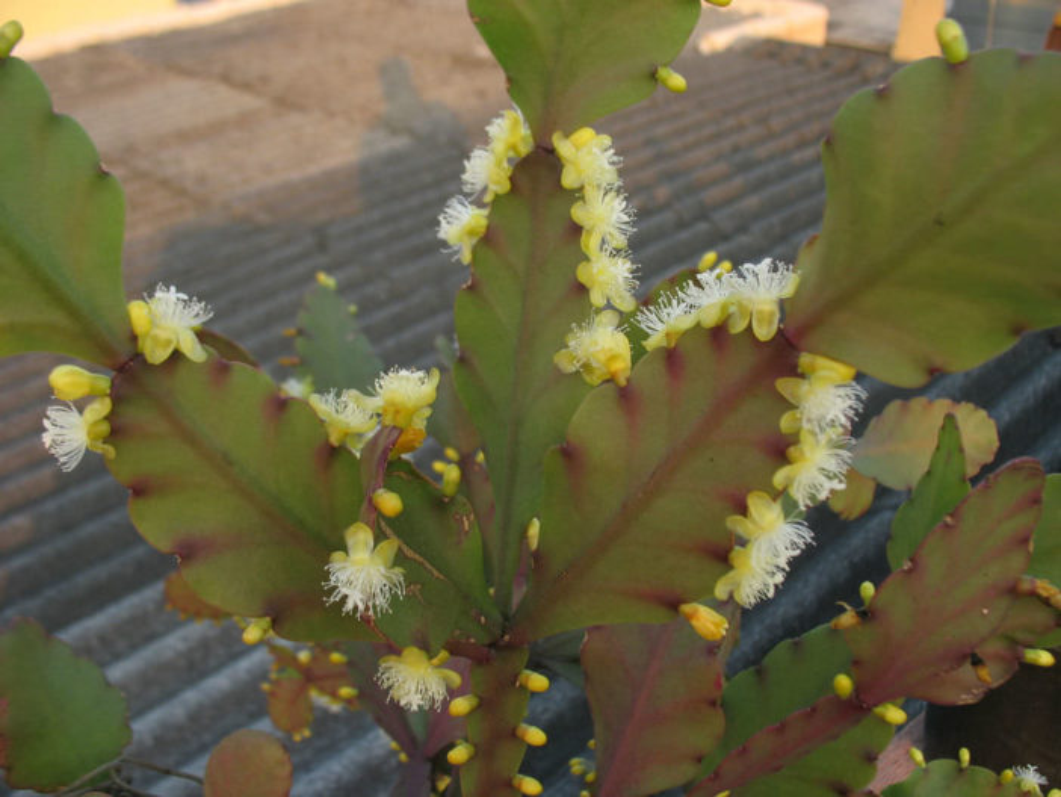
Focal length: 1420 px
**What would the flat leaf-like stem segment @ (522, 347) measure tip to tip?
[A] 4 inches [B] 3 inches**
[A]

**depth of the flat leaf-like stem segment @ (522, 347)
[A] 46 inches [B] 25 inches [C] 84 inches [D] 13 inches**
[D]

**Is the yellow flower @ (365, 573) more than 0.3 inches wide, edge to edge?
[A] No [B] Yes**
[B]

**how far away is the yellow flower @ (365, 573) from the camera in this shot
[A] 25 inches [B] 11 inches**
[B]

